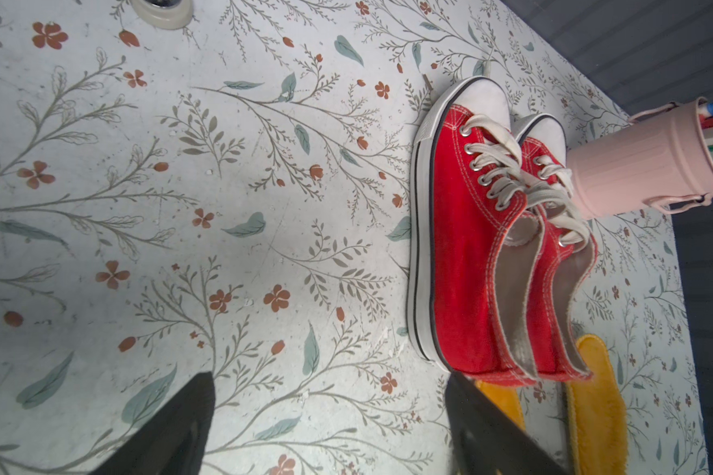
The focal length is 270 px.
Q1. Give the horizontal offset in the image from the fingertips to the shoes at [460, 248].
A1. Right 0.097 m.

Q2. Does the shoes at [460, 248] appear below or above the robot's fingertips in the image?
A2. Above.

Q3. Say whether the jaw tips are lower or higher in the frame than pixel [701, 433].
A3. Higher.

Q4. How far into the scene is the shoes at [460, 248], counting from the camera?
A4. 0.197 m.

